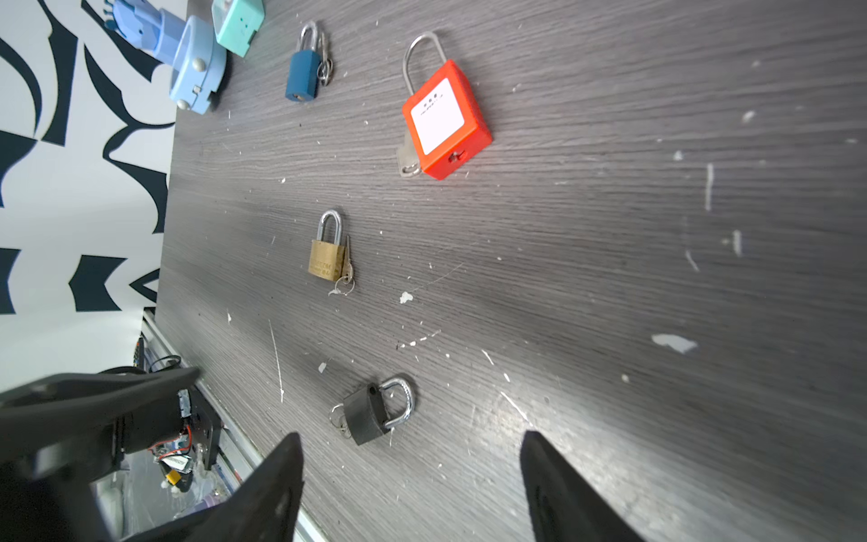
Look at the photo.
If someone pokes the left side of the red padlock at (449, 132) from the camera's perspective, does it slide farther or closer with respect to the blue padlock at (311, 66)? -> farther
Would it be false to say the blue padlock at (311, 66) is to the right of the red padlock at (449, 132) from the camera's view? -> yes
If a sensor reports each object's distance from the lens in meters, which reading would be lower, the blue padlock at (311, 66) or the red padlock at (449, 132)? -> the red padlock
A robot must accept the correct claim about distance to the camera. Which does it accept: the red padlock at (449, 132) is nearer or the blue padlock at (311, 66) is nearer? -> the red padlock is nearer
